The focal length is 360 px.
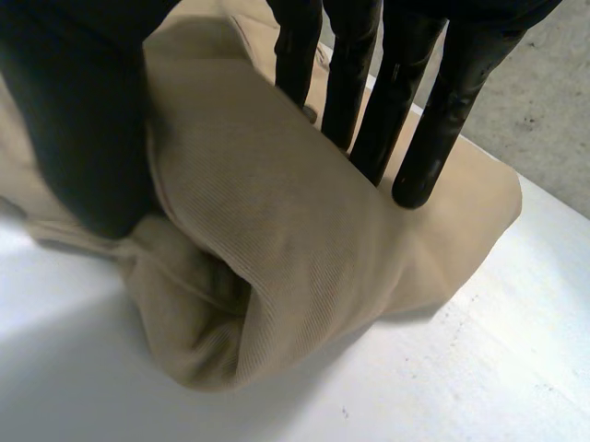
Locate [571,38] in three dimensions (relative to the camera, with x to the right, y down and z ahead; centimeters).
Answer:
(41.9, -27.0, 54.1)

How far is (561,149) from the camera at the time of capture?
1.897 ft

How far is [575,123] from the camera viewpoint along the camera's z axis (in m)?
0.561

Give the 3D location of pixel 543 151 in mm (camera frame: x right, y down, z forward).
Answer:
(414, -110, 592)

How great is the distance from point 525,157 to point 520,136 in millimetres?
35

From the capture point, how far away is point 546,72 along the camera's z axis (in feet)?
1.858

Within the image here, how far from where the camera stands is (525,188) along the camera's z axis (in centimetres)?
52.9

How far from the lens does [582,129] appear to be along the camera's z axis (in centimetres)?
55.8

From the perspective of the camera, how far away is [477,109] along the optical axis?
2.067ft

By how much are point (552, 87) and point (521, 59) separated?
0.067 metres

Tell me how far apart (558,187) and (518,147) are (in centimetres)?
8.9

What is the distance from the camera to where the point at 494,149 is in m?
0.631

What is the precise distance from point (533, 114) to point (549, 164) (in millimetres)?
86

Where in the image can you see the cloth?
[304, 231]

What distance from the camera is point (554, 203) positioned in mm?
542
